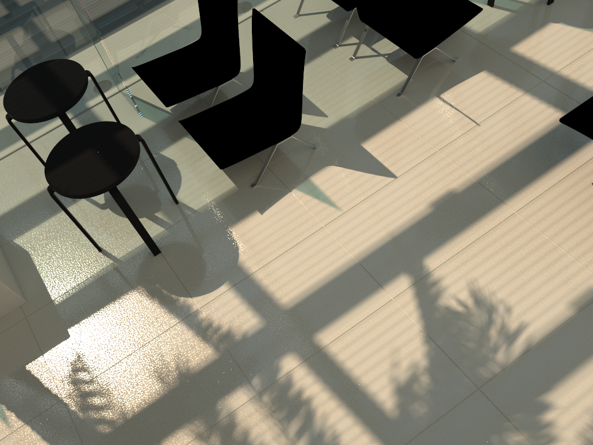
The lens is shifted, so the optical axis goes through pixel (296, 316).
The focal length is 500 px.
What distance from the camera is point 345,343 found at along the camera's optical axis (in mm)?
3405

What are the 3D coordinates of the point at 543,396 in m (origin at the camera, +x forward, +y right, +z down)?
(3.05, 1.49, 0.48)

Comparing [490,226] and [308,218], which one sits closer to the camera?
[490,226]

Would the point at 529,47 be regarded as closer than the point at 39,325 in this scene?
No

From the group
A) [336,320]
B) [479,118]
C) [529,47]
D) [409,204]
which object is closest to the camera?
[336,320]

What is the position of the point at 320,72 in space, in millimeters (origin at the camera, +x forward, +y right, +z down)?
(4679, 223, -2264)

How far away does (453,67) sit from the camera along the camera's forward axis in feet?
14.6

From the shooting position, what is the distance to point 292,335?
349 centimetres

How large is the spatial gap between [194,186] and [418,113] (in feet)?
6.53

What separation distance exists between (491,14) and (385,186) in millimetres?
2226

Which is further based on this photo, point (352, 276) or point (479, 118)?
point (479, 118)

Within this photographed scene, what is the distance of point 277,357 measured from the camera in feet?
11.3

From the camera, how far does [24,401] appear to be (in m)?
3.58

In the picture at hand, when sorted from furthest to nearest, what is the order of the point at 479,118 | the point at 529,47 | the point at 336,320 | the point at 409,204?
1. the point at 529,47
2. the point at 479,118
3. the point at 409,204
4. the point at 336,320

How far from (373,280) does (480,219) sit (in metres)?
0.92

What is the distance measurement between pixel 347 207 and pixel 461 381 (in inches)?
62.8

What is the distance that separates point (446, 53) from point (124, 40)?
2.95 m

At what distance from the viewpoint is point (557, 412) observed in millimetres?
2993

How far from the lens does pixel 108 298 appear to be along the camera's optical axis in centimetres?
387

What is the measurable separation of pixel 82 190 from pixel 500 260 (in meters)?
2.88

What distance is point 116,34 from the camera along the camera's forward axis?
15.1 ft

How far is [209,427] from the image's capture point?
3281mm

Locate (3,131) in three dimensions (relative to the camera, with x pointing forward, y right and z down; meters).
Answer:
(4.64, -2.70, -1.70)
